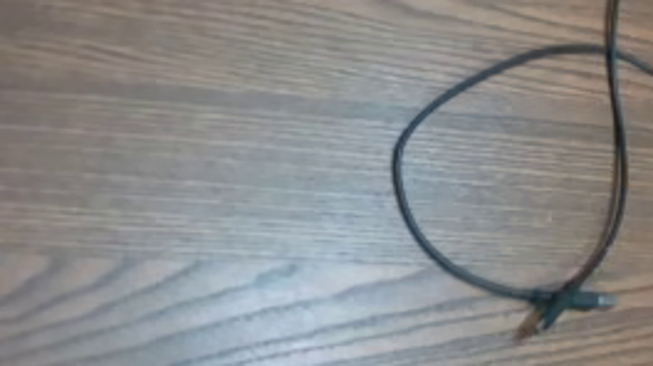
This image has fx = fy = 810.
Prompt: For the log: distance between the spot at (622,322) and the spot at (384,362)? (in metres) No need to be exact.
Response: I get 0.14 m.

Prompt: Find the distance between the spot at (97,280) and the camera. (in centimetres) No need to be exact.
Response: About 41 cm from the camera.

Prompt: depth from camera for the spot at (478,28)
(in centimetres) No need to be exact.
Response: 48 cm or so.

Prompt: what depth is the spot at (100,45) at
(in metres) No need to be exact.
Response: About 0.44 m from the camera.

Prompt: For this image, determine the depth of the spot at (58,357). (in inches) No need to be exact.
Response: I'd say 16 in.

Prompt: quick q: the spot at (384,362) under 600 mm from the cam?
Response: yes

